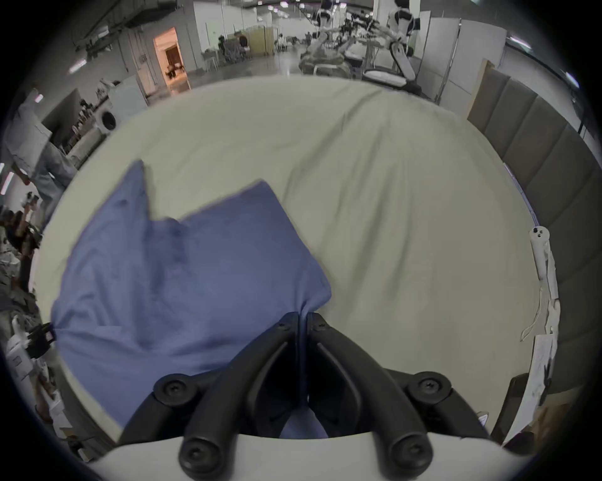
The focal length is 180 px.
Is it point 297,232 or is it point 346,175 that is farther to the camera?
point 346,175

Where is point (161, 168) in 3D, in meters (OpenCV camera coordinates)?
(-0.276, -0.143, 0.263)

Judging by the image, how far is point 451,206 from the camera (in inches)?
7.76

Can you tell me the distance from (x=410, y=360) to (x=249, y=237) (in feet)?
0.63

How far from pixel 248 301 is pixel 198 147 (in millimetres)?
312

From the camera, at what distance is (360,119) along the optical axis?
305mm

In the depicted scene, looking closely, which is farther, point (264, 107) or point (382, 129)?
point (264, 107)

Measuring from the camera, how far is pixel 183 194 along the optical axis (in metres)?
0.22

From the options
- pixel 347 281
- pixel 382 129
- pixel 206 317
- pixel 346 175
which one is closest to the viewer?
pixel 206 317

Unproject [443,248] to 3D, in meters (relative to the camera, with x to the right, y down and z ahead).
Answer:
(0.170, 0.009, 0.169)

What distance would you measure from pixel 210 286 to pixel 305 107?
1.337ft

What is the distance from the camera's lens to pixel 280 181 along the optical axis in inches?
8.63

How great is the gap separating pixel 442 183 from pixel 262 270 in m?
0.29

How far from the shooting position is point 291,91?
41.2 cm

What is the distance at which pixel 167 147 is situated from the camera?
303mm

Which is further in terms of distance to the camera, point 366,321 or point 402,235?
point 402,235

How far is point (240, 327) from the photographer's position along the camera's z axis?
0.407 ft

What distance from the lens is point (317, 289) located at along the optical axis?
14.1 cm

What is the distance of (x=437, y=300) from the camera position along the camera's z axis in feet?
0.47

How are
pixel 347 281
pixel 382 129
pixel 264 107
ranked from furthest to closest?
pixel 264 107 > pixel 382 129 > pixel 347 281

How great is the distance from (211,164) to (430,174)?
356 millimetres

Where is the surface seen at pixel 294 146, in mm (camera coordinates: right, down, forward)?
(-9, -149, 255)

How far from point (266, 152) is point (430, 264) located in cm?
27.1
